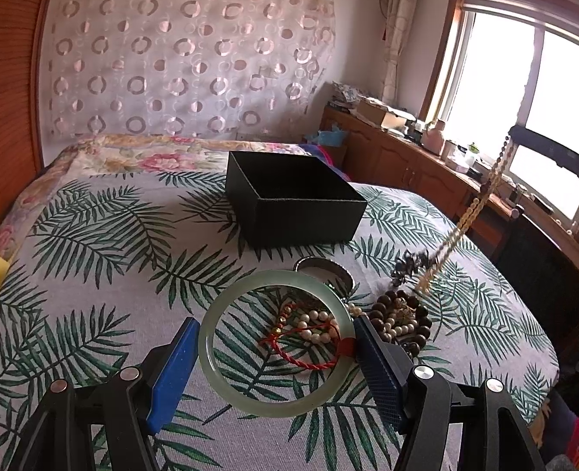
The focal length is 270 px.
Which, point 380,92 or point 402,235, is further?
point 380,92

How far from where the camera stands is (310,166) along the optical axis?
0.366 metres

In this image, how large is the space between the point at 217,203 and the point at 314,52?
2161 millimetres

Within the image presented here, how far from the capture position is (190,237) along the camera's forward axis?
0.836 ft

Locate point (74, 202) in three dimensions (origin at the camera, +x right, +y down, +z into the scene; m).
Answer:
(-0.271, -0.047, 0.253)

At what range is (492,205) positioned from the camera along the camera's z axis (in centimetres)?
103.0

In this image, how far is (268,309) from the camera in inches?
8.13

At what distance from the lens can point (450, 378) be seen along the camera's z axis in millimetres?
181

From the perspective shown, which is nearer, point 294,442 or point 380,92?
point 294,442

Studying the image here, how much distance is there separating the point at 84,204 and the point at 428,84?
2.280 metres

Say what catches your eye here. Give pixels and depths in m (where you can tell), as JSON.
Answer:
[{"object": "pale green jade bangle", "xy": [234, 398]}, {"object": "black open box", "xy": [294, 198]}, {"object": "yellowish chain", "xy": [471, 213]}, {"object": "wooden cabinet", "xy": [406, 161], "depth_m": 1.516}, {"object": "silver bangle", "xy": [320, 266]}, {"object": "red cord bracelet", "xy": [303, 357]}]

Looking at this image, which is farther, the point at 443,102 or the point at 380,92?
the point at 380,92

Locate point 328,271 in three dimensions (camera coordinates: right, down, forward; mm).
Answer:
(39, 36, 261)

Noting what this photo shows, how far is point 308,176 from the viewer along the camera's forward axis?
37.1cm

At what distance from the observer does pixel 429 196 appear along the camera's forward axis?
4.560 ft

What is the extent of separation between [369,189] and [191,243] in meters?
0.354

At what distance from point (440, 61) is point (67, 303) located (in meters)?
2.392

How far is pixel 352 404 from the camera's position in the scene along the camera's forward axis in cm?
15.2
